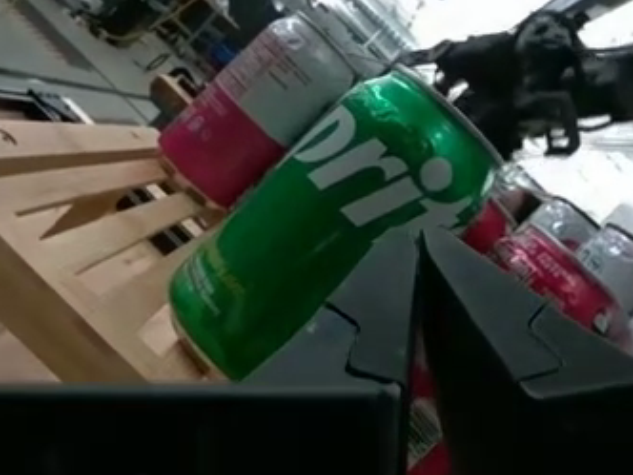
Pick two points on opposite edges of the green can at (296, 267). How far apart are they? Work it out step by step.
True size ≈ 11.7 cm
Opposite edges: (207, 358), (455, 109)
Size in the image = √((455 - 207)² + (358 - 109)²) = 351 px
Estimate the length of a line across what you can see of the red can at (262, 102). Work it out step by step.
True size ≈ 11.7 cm
Opposite edges: (186, 179), (325, 40)
Size in the image = √((325 - 186)² + (179 - 40)²) = 197 px
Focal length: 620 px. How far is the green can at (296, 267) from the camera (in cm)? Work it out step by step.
Depth = focal length · true size / size in the image = 620 · 11.7 / 351 = 20.7 cm
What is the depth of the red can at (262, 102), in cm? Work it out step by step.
Depth = focal length · true size / size in the image = 620 · 11.7 / 197 = 36.8 cm
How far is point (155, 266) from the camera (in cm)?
25.2
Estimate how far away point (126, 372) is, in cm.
18.5
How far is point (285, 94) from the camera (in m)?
0.370
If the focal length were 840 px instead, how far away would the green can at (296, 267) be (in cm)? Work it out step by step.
Depth = focal length · true size / size in the image = 840 · 11.7 / 351 = 28.0 cm
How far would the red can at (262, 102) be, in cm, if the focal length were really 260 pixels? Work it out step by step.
Depth = focal length · true size / size in the image = 260 · 11.7 / 197 = 15.4 cm
